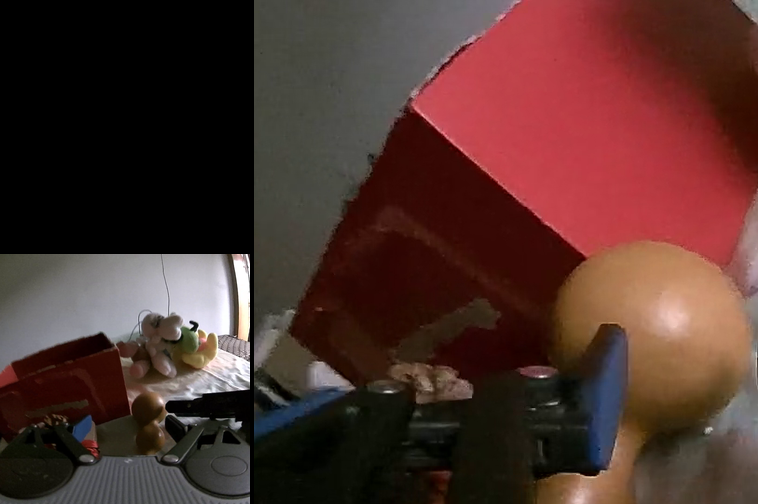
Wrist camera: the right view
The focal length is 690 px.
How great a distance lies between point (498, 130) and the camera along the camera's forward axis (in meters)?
0.228

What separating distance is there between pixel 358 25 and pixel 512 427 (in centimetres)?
107.6

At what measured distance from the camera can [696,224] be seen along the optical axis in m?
0.257

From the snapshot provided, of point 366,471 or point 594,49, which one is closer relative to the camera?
point 366,471

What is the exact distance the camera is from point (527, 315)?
0.257 m

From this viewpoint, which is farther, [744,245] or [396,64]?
[396,64]

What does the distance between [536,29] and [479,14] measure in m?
0.728

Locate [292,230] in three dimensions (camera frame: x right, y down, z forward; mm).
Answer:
(-514, -40, 1614)

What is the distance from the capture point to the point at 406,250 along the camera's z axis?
26.6 centimetres

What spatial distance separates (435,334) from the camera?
0.302 meters

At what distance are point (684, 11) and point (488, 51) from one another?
119mm

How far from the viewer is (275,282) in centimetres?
185.5

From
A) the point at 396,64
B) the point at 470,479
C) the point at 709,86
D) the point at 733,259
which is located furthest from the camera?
the point at 396,64

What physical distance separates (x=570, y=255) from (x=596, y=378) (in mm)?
117

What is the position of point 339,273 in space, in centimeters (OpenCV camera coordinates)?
(-7.5, 1.1, 30.7)

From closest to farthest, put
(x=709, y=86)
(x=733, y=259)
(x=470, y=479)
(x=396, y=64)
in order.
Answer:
(x=470, y=479) < (x=733, y=259) < (x=709, y=86) < (x=396, y=64)

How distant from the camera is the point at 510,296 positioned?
0.255m

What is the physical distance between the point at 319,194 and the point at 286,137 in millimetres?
142

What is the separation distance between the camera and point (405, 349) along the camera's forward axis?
0.327 meters

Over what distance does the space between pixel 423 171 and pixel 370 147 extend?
1060 millimetres

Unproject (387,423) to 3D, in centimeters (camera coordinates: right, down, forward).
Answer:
(-1.6, 2.2, 8.7)

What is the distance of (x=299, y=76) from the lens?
122.2 centimetres
